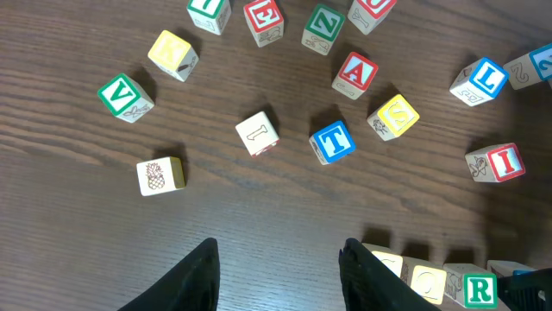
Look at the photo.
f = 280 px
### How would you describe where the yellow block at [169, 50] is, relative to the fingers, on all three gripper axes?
That's 9.9cm to the left, 4.6cm up and 20.2cm forward.

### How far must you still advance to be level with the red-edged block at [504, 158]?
Approximately 15.9cm.

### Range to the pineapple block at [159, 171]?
It's 24.7cm away.

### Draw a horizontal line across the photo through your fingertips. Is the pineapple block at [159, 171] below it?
No.

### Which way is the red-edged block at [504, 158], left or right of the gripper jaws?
I'd say right.

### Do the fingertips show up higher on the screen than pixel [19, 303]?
Yes.

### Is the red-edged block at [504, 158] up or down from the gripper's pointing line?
In the gripper frame, pointing straight at the red-edged block at [504, 158] requires the gripper to move down.

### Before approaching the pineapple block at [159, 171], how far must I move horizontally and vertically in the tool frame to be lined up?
The alignment correction needed for the pineapple block at [159, 171] in the gripper's frame is 10.4cm to the left and 4.9cm down.

